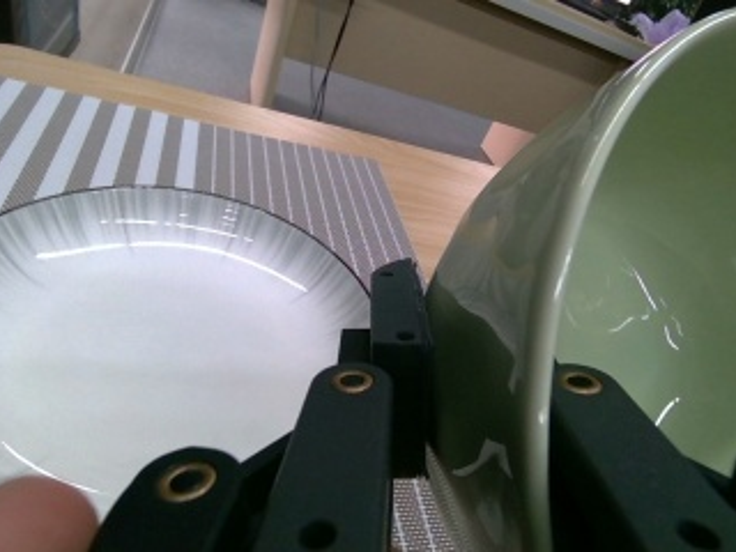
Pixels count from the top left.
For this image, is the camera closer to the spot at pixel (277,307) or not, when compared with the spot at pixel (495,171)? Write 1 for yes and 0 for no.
1
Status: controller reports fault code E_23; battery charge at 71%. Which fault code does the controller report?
The controller reports fault code E_23.
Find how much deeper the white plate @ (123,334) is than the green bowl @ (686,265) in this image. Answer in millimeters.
107 millimetres
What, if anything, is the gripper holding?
The gripper is holding a glossy green bowl by its side.
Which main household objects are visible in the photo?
Plate, green bowl, striped placemat, wooden table
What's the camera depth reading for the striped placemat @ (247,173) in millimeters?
361 millimetres
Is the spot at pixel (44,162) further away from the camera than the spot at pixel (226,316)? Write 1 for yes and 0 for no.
1
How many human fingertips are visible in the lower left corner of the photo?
One fingertip is visible there.
